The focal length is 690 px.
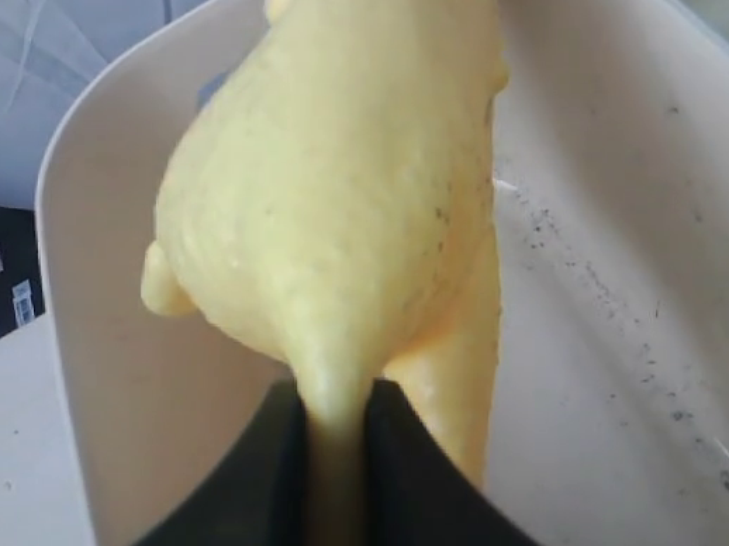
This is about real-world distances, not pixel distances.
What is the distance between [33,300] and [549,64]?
55.1 cm

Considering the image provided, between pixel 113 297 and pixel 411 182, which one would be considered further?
pixel 113 297

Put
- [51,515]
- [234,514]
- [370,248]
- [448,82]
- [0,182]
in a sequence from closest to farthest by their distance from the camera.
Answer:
[234,514] < [370,248] < [448,82] < [51,515] < [0,182]

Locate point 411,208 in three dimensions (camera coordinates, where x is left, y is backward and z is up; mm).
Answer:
(-8, -115, 11)

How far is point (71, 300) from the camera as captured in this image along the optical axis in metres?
0.19

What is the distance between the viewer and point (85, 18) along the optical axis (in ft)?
1.32

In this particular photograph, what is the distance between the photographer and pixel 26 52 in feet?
1.35

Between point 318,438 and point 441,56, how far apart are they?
74 millimetres

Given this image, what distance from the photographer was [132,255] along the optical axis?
0.23 metres

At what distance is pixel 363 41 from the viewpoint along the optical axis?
0.406 ft

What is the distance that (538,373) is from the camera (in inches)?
11.35

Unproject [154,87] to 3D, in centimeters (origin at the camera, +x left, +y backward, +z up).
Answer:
(7.2, -23.3, 6.4)

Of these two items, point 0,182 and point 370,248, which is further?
point 0,182

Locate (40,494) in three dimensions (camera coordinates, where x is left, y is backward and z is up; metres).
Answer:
(0.153, -0.326, -0.104)

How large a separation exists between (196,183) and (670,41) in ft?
0.42

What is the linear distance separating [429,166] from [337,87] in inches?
0.84

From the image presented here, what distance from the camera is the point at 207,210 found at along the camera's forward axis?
0.12 meters

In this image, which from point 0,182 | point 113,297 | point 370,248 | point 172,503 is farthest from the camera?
point 0,182

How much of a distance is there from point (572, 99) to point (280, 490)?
0.637ft

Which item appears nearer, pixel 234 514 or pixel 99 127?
pixel 234 514

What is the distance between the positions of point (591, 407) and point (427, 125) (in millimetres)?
189

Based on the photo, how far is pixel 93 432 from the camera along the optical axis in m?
0.17

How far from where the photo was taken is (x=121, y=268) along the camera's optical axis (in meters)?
0.22
